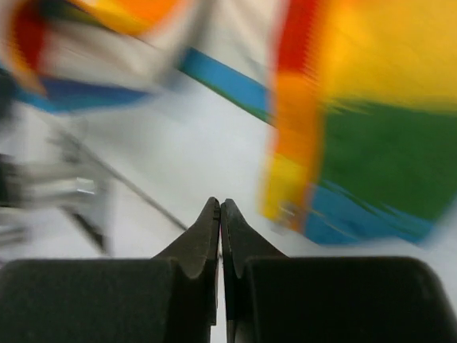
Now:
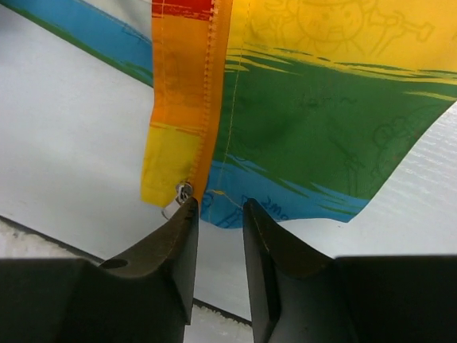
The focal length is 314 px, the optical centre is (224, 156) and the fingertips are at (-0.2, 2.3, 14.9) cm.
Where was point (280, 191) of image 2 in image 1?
[359, 211]
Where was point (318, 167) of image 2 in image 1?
[393, 192]
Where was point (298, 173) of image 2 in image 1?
[376, 198]
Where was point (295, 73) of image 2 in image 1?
[374, 113]
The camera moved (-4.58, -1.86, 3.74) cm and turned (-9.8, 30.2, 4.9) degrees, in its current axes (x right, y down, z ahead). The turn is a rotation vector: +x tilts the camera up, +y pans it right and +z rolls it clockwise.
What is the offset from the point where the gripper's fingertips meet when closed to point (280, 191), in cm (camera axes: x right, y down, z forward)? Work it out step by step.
In image 1: (359, 211)
Lens distortion: small
With the camera's turn undone = (359, 211) rotated by (9.8, -30.2, -4.9) degrees = (187, 150)
Parallax in x = 187 − 280 = -93 px
Pixels from centre = 187 − 224 = -37 px
Depth = (focal length × move right − pixels from centre × move ahead) / parallax = (314 × (-4.58) − (-37) × 3.74) / (-93) = (-1438.12 − (-138.38)) / (-93) = -1299.74 / (-93) = 14.0 cm
Right of the camera = (x − centre x) × depth / focal length = (280 − 224) × 14.0 / 314 = 2.5 cm
Down from the camera = (y − centre y) × depth / focal length = (191 − 156) × 14.0 / 314 = 1.6 cm
Offset = (right, down, depth) − fingertips = (2.5, 1.6, 14.0) − (-0.2, 2.3, 14.9) = (2.7, -0.7, -0.9) cm
Is that point where the fingertips would close? maybe
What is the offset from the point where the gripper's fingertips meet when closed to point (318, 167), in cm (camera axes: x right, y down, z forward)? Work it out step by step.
In image 1: (393, 192)
Lens distortion: small
With the camera's turn undone = (393, 192) rotated by (9.8, -30.2, -4.9) degrees = (213, 130)
Parallax in x = 213 − 318 = -105 px
Pixels from centre = 213 − 224 = -11 px
Depth = (focal length × move right − pixels from centre × move ahead) / parallax = (314 × (-4.58) − (-11) × 3.74) / (-105) = (-1438.12 − (-41.14)) / (-105) = -1396.98 / (-105) = 13.3 cm
Right of the camera = (x − centre x) × depth / focal length = (318 − 224) × 13.3 / 314 = 4.0 cm
Down from the camera = (y − centre y) × depth / focal length = (167 − 156) × 13.3 / 314 = 0.5 cm
Offset = (right, down, depth) − fingertips = (4.0, 0.5, 13.3) − (-0.2, 2.3, 14.9) = (4.2, -1.8, -1.6) cm
Is that point where the fingertips would close? no
